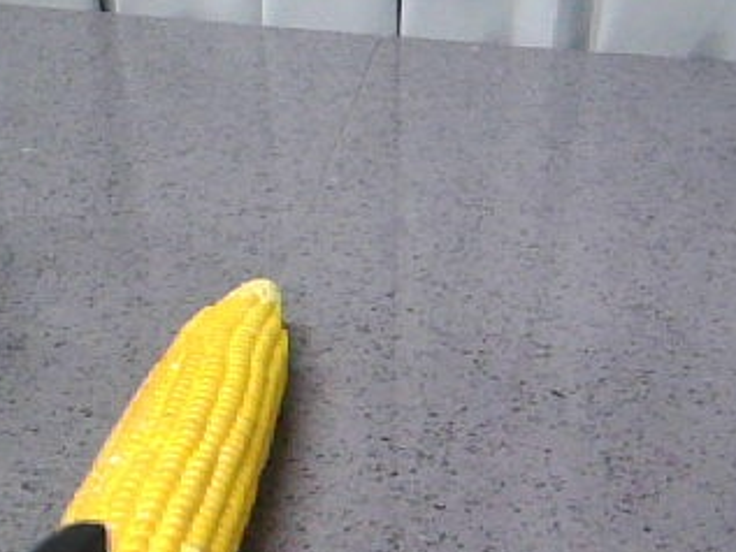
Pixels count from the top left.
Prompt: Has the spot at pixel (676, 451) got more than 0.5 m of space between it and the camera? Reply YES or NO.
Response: NO

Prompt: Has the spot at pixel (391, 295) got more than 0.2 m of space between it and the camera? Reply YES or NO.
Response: YES

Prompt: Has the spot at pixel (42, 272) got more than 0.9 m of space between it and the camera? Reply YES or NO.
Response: NO

